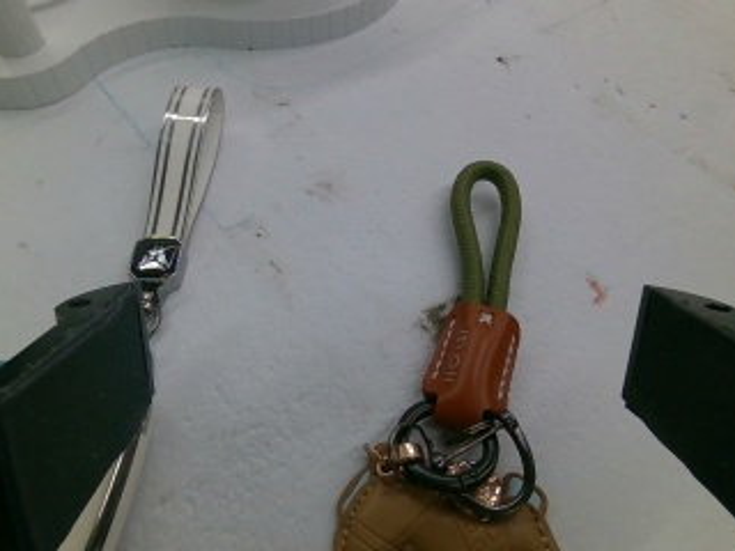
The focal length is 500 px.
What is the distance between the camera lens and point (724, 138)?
0.233 metres

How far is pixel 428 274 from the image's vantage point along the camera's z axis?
179 mm

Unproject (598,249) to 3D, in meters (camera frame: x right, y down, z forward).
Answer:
(0.086, -0.010, 0.192)

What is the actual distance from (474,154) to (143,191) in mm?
136

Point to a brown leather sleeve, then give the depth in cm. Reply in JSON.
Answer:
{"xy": [472, 359], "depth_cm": 14.6}

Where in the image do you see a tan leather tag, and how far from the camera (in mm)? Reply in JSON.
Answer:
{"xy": [449, 522], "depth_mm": 128}

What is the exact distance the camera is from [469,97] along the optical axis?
0.777ft

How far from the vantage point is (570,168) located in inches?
8.45

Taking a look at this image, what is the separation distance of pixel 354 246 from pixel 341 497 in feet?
0.281

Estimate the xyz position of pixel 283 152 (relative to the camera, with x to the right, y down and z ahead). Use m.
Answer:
(-0.035, -0.051, 0.207)

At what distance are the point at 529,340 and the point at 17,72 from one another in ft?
0.762

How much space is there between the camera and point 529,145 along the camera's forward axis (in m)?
0.221

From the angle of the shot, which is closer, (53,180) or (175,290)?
(175,290)

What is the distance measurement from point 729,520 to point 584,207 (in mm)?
113

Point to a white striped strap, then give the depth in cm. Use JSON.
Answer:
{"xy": [184, 150], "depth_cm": 17.9}

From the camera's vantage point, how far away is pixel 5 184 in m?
0.186

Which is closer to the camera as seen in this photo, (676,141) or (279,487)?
(279,487)

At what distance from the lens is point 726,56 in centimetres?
27.2

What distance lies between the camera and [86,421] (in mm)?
69
